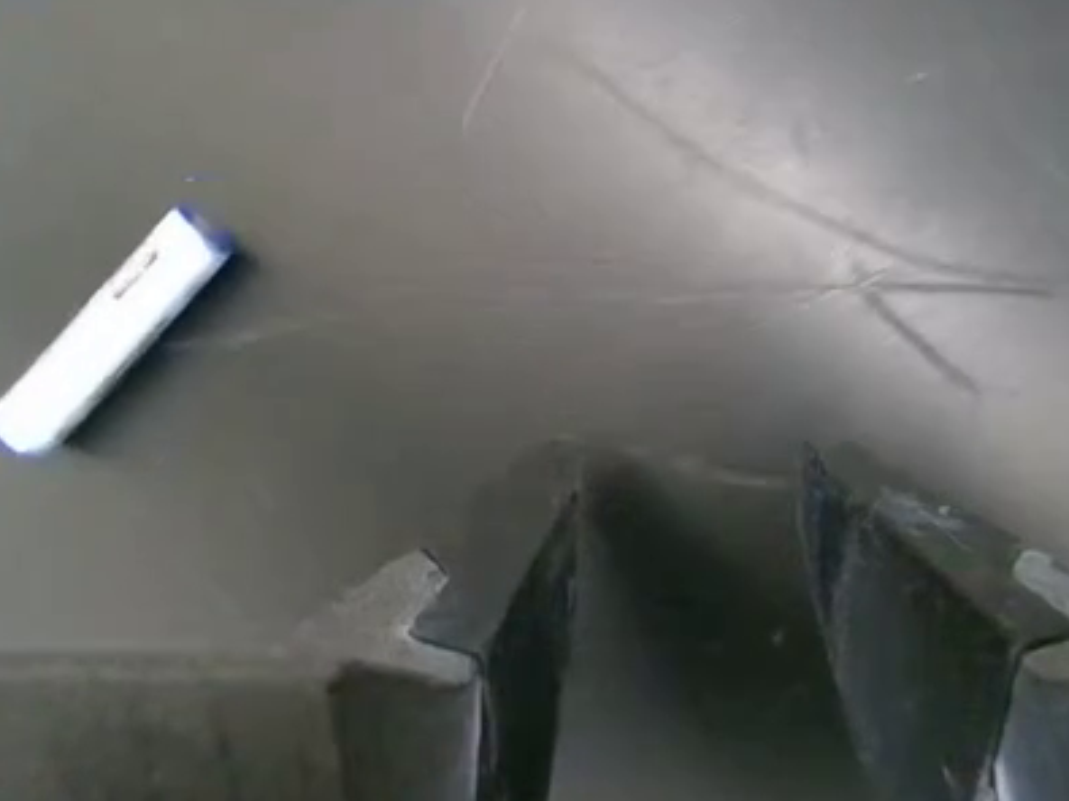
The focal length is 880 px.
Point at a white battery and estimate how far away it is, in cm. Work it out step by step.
Location: (179, 255)
Endpoints: (8, 445), (208, 224)
Span in the image = √((208 − 8)² + (445 − 224)²) = 298 px
Physical span ≈ 4.4 cm
Depth = focal length × physical span ÷ span in the image = 880 × 4.4 ÷ 298 = 13.0 cm
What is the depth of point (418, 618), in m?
0.064
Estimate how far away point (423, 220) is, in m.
0.131
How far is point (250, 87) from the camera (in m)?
0.141
